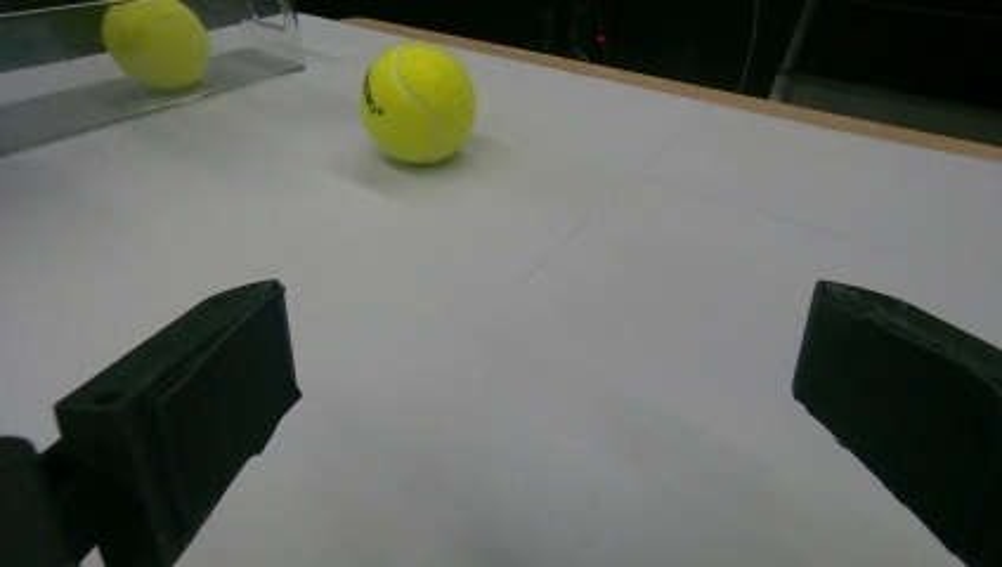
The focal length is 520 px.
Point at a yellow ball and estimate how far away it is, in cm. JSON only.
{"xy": [419, 95], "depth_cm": 26.6}
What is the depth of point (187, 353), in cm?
6.4
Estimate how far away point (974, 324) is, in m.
0.208
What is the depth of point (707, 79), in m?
1.537
